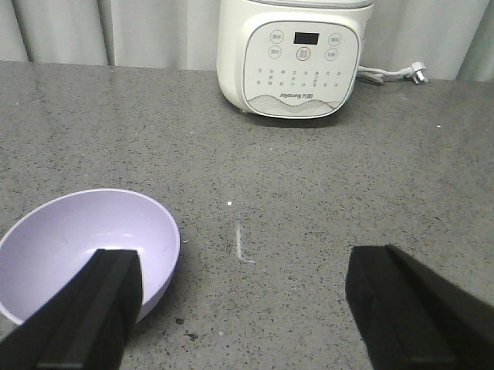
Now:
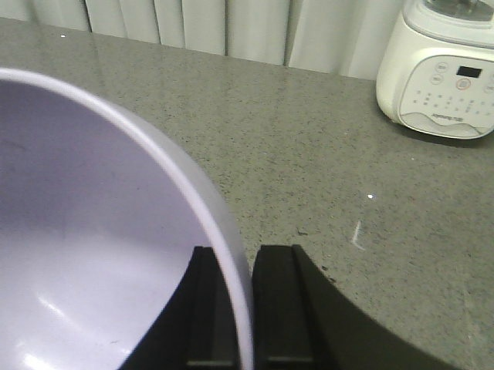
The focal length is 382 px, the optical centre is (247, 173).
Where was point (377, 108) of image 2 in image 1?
[224, 98]
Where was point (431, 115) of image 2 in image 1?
[279, 95]
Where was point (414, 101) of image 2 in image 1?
[258, 82]
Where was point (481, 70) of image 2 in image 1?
[318, 35]
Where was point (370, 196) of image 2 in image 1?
[229, 203]
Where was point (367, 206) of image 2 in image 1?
[228, 216]
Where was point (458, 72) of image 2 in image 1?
[295, 40]
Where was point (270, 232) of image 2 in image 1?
hidden
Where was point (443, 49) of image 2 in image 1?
[273, 14]
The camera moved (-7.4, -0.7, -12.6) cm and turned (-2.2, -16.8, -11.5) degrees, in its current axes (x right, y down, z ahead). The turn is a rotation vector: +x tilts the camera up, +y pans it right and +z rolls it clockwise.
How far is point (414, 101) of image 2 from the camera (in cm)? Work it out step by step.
In image 1: (258, 82)
Lens distortion: small
Corrected for the turn = (258, 82) rotated by (2.2, 16.8, 11.5) degrees = (396, 76)
Parallax in y = 76 - 101 = -25 px
Pixels from centre = 76 - 173 = -97 px
Depth = (focal length · move down - pixels from centre · move ahead) / parallax = (382 · (-0.7) - (-97) · (-12.6)) / (-25) = (-267.4 - 1222.2) / (-25) = -1489.6 / (-25) = 59.6 cm
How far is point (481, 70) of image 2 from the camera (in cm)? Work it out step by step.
In image 1: (318, 35)
Lens distortion: small
Corrected for the turn = (318, 35) rotated by (2.2, 16.8, 11.5) degrees = (479, 32)
Parallax in y = 32 - 70 = -38 px
Pixels from centre = 32 - 173 = -141 px
Depth = (focal length · move down - pixels from centre · move ahead) / parallax = (382 · (-0.7) - (-141) · (-12.6)) / (-38) = (-267.4 - 1776.6) / (-38) = -2044 / (-38) = 53.8 cm
